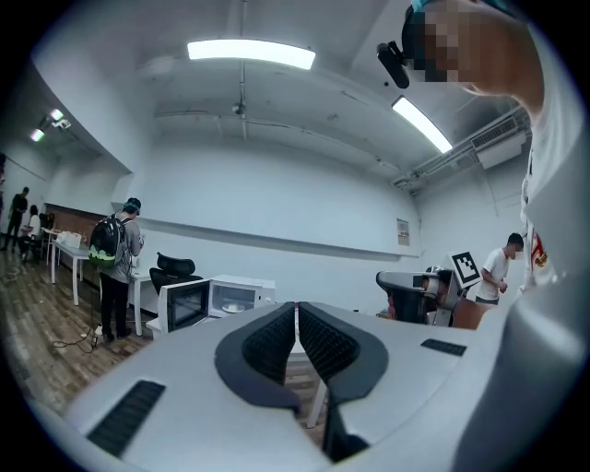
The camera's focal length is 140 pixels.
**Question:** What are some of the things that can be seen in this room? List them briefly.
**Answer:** People, tables, a microwave, an office chair, ceiling lights, a black-and-white marker, gripper jaws

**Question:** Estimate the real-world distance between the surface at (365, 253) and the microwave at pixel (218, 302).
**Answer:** Straight line: 7.6 ft.

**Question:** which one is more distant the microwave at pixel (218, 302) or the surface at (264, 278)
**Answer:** The surface at (264, 278).

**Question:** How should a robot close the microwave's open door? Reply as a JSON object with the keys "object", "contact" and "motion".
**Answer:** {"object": "microwave door", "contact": "outer face of the door, near its free edge", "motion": "push gently along the hinge's arc until it latches"}

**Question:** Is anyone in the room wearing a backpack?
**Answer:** Yes, a person standing on the left is wearing one.

